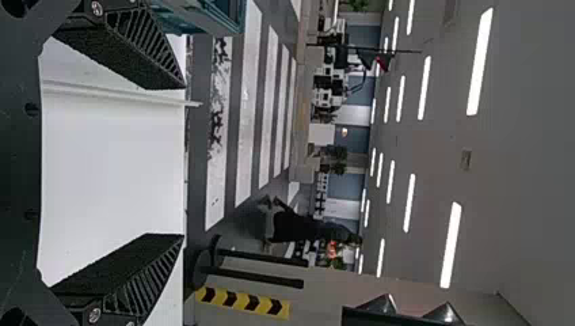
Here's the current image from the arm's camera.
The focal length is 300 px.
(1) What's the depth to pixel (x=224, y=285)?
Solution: 2.555 metres.
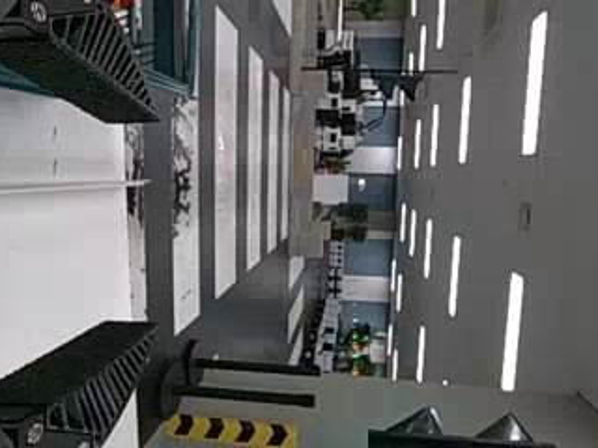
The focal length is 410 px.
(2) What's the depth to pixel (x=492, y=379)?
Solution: 4.465 metres.
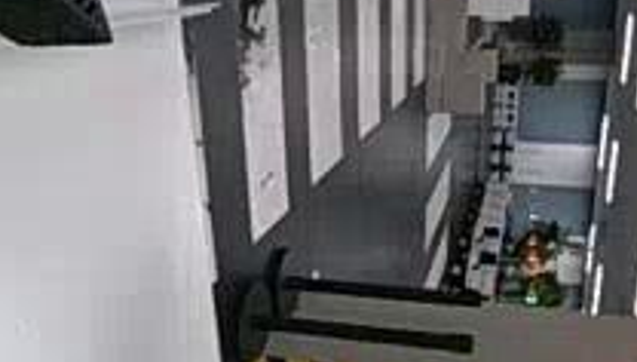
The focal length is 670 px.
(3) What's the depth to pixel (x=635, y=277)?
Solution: 8.756 metres.
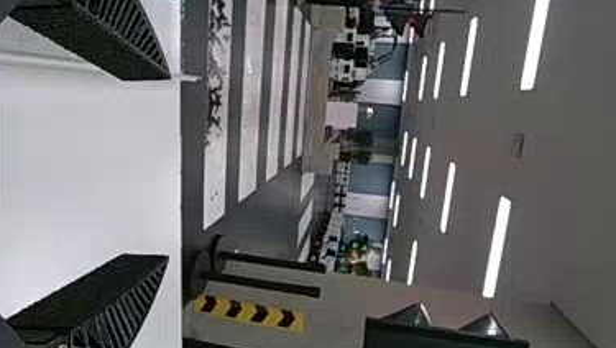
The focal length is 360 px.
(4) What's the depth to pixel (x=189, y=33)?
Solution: 2.060 metres.
